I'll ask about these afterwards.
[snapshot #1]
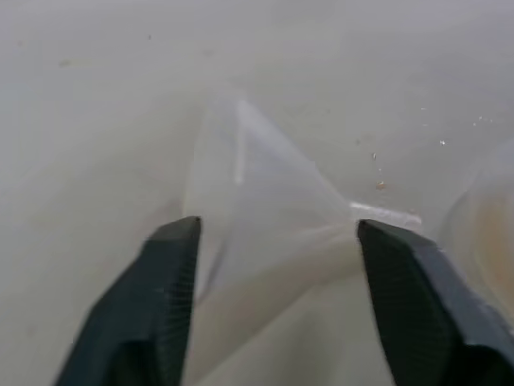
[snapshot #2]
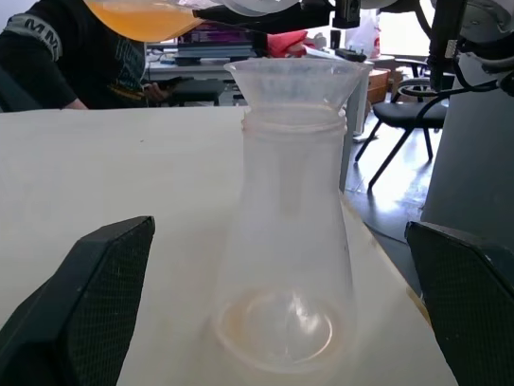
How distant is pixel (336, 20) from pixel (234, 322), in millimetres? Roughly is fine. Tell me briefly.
I'd say 184 millimetres.
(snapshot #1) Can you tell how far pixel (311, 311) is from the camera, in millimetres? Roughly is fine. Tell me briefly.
Looks like 102 millimetres.
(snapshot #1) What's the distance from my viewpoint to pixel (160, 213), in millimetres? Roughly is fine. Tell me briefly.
Approximately 112 millimetres.
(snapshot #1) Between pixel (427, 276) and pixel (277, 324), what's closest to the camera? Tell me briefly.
That would be pixel (427, 276).
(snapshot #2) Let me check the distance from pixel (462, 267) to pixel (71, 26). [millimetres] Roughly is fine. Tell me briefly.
roughly 1069 millimetres
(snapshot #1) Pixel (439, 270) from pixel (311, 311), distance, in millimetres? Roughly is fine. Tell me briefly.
Estimated: 42 millimetres.
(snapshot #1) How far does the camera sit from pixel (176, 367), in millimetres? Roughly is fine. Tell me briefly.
Roughly 70 millimetres from the viewpoint.
